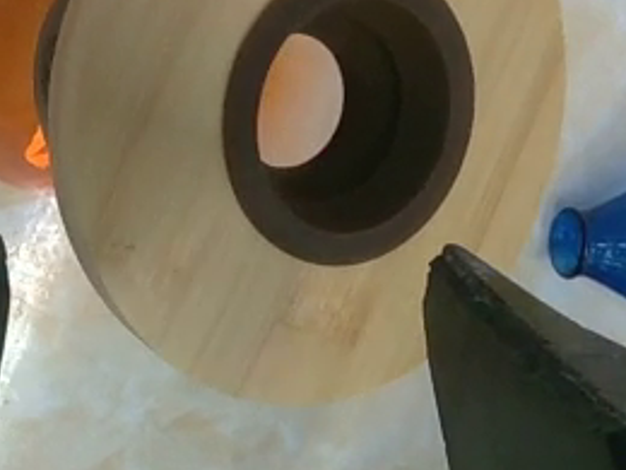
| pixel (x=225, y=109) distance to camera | 17 centimeters. |
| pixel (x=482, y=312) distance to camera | 12 centimeters. |
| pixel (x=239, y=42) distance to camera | 17 centimeters. |
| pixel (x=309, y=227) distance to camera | 19 centimeters. |
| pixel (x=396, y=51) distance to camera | 20 centimeters. |
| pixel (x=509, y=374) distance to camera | 11 centimeters. |
